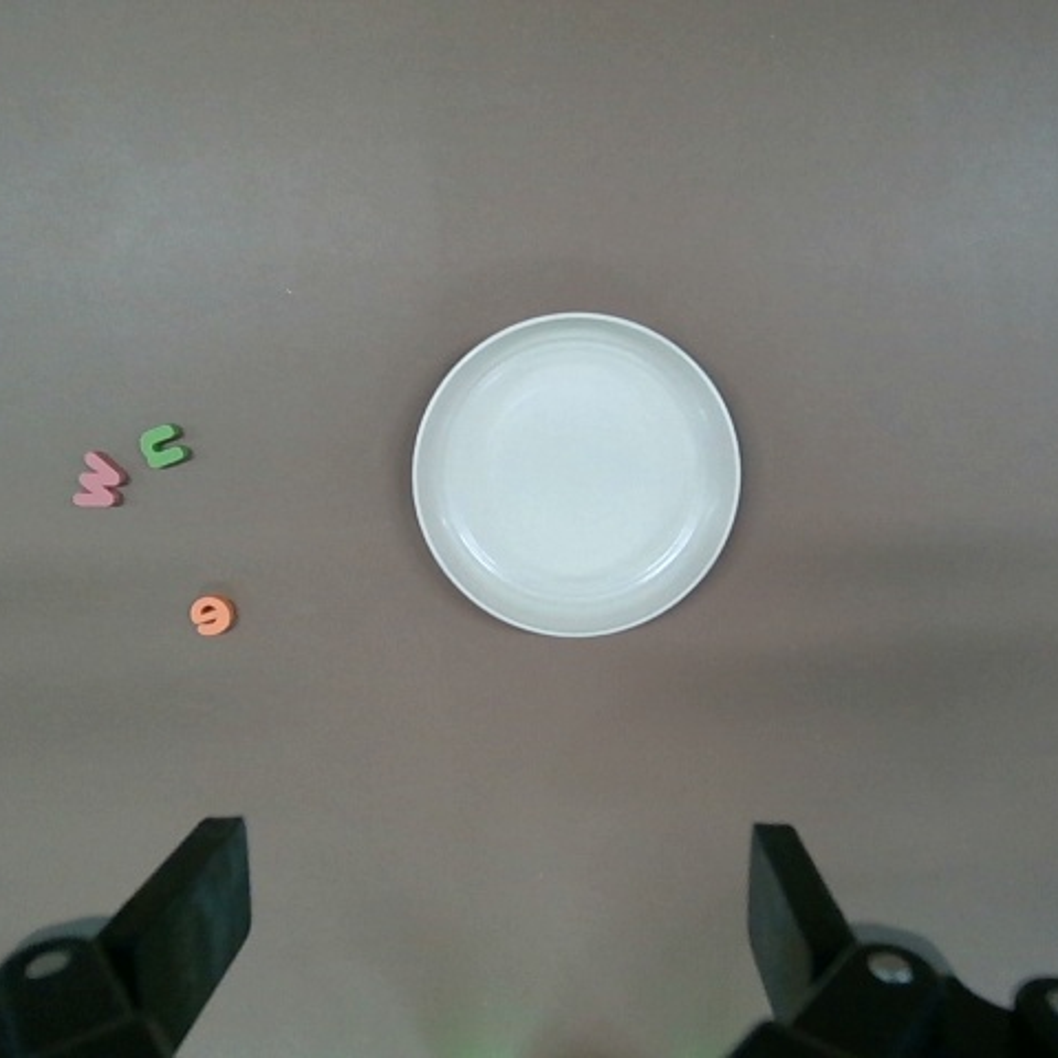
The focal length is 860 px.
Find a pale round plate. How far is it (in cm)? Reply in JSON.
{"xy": [574, 472], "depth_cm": 53.5}
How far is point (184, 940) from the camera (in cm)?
12.4
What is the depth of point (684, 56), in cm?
49.1
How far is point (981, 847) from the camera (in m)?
0.59
